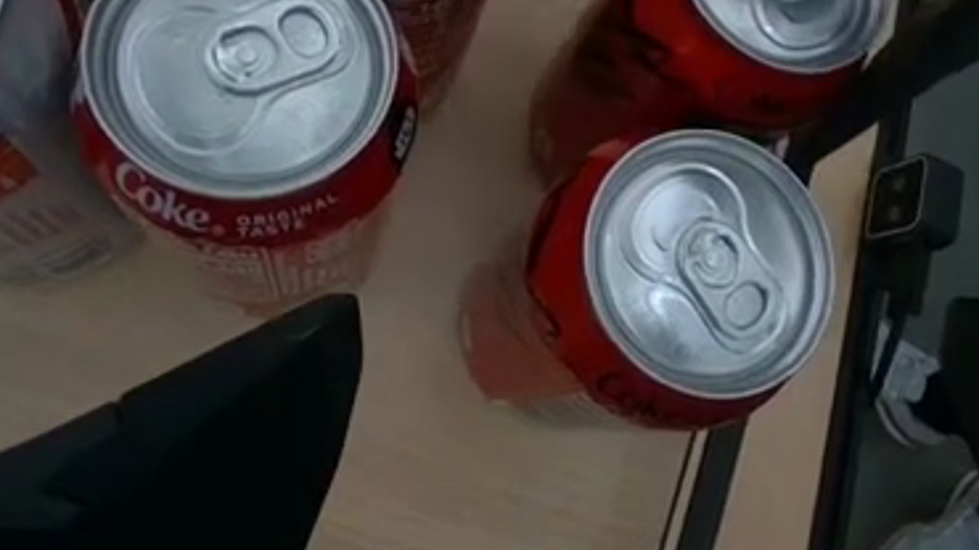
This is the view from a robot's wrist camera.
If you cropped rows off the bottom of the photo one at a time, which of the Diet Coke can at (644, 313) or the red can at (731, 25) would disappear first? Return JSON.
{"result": "the Diet Coke can"}
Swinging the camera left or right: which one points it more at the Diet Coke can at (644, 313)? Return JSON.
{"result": "right"}
